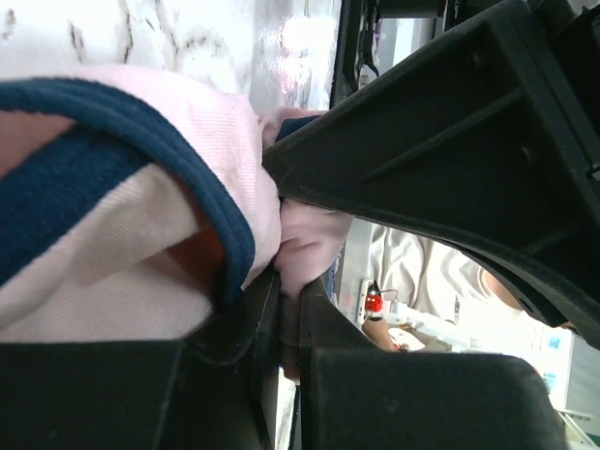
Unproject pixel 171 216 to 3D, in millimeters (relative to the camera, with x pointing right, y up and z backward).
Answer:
(-26, 2, -76)

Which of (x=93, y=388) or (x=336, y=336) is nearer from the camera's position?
(x=93, y=388)

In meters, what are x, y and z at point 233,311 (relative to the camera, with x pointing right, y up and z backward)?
(-0.017, -0.022, -0.097)

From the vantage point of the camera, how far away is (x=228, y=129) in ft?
0.291

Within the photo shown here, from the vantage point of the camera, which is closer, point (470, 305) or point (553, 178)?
point (553, 178)

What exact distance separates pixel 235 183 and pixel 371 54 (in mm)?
297

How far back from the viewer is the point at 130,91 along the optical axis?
2.52 inches

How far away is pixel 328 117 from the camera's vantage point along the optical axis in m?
0.117

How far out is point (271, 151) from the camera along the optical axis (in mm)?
122

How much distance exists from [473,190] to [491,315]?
3.998 feet

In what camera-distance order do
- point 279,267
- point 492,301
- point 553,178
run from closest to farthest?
point 553,178, point 279,267, point 492,301

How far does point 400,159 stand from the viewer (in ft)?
0.365

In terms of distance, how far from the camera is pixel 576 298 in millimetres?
99

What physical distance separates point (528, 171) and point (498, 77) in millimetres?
27

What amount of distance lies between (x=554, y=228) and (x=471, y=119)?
39 mm

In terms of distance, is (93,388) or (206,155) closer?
(93,388)

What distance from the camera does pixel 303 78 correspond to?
0.189m

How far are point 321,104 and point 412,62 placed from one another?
0.429ft

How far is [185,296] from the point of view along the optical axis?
94 millimetres

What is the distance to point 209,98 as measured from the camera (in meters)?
0.083

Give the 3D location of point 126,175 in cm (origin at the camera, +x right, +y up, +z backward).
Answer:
(-2.9, 0.8, -6.3)

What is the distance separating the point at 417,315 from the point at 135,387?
1198mm

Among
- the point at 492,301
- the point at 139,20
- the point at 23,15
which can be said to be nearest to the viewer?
the point at 23,15
